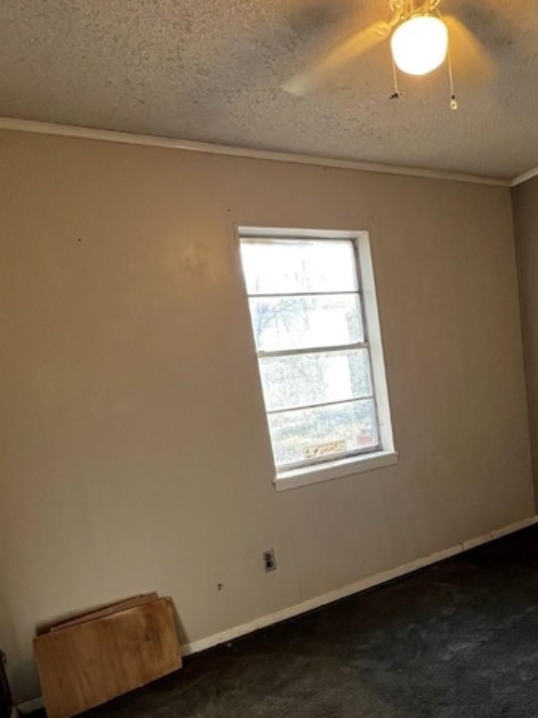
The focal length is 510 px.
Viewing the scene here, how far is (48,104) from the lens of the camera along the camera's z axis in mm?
2584

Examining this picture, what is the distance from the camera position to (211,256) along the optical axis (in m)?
2.94

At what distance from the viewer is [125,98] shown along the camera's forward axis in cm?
256

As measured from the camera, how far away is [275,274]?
3.21 m

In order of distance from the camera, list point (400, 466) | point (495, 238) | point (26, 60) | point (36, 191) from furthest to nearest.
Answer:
point (495, 238)
point (400, 466)
point (36, 191)
point (26, 60)

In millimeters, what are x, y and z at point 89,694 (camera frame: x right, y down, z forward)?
(-825, 1569, 2258)

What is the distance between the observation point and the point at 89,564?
2504mm

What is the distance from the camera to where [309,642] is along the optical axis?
247cm

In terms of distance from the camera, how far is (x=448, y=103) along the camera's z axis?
2.69 metres

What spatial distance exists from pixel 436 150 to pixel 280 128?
1038mm

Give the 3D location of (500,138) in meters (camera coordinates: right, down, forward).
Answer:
(1.41, -1.27, 3.17)

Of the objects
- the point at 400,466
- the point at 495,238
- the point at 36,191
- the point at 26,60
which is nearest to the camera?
the point at 26,60

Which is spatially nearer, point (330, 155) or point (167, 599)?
point (167, 599)

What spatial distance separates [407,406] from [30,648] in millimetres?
2485

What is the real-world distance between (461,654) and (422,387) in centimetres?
177

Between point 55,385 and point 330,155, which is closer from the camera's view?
point 55,385

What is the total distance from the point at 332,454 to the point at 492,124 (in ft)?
6.83

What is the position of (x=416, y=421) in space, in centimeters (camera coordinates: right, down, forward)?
(102, 44, 333)

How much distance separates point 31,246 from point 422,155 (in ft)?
7.42

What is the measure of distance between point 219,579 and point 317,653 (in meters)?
0.68

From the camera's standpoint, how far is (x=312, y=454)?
3126 millimetres

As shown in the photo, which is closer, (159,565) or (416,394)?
(159,565)

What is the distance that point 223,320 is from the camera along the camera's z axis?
2.91 metres
